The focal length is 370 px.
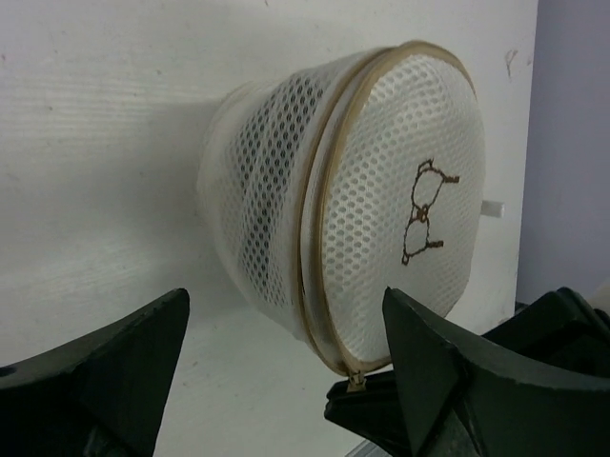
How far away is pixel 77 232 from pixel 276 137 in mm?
134

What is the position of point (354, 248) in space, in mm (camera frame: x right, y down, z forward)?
(18, 7, 157)

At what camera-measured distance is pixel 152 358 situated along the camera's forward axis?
0.360ft

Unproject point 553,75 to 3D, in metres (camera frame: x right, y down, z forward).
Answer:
(0.405, -0.261, 0.614)

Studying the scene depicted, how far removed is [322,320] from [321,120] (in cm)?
8.4

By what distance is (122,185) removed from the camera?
0.224 m

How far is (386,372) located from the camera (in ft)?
0.611

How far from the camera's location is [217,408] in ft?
0.961

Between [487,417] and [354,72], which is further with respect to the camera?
[354,72]

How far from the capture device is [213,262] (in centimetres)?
27.2

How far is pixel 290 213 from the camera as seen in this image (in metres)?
0.154

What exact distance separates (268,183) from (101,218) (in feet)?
0.385

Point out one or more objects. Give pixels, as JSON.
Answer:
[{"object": "small dark bra pictogram", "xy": [425, 209]}, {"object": "bag", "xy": [381, 190]}]

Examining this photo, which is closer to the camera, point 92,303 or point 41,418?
point 41,418

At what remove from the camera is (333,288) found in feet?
0.514

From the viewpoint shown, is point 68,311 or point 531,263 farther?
point 531,263

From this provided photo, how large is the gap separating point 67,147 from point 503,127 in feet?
1.849

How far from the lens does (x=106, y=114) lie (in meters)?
0.212
